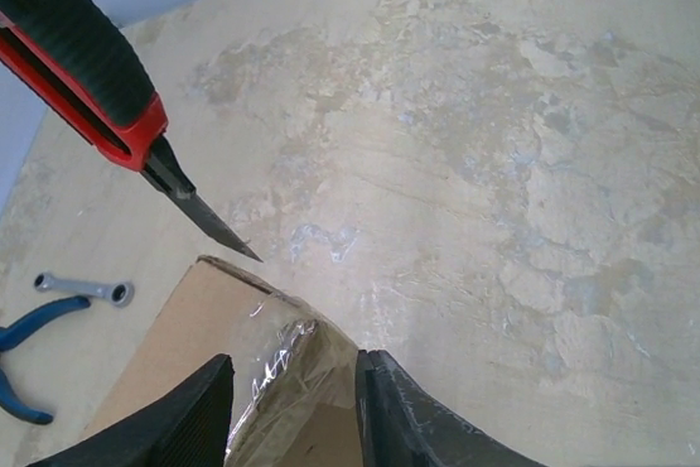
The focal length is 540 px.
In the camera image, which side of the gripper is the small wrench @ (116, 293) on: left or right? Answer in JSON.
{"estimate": "left"}
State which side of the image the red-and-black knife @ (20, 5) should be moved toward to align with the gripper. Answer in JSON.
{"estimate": "right"}
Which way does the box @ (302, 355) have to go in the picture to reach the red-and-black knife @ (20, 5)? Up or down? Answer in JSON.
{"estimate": "up"}
